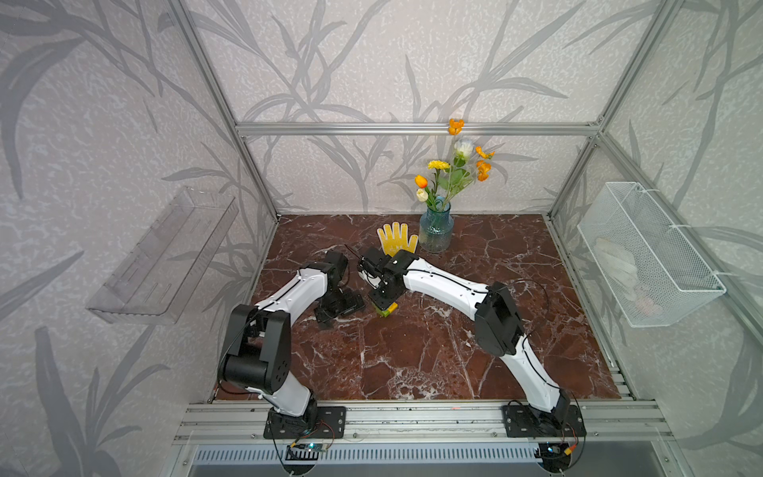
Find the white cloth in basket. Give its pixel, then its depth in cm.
(619, 264), 78.9 cm
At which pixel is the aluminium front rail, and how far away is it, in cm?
(612, 422), 76.8 cm
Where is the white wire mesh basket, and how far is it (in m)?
(661, 278), 0.618 m
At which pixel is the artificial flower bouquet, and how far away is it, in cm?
(449, 181), 96.8 cm
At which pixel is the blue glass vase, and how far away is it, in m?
(436, 223), 1.056 m
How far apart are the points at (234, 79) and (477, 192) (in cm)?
91.7
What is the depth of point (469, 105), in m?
0.930
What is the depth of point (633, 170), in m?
0.826
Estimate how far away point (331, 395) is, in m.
0.797
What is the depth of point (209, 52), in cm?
80.2
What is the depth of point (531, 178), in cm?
114.9
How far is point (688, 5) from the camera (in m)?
0.699
